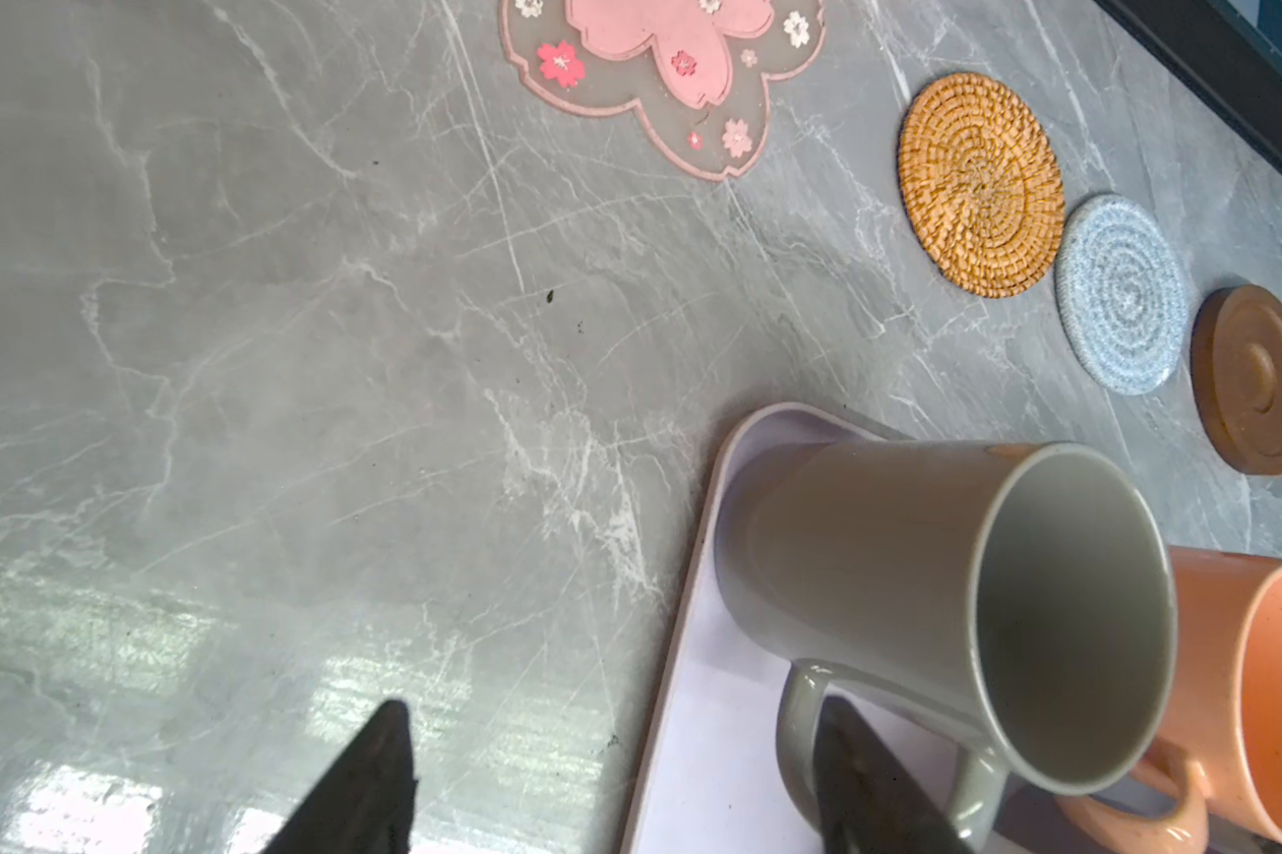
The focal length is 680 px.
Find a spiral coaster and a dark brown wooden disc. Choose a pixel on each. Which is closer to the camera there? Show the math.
Spiral coaster: at (975, 155), depth ≈ 34.3 cm
Dark brown wooden disc: at (1245, 350), depth ≈ 41.9 cm
Depths: 34.3 < 41.9
Answer: spiral coaster
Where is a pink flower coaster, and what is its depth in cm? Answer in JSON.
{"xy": [663, 7], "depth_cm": 28.2}
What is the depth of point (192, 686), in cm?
19.6
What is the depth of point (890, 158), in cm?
32.6
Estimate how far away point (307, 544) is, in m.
0.211
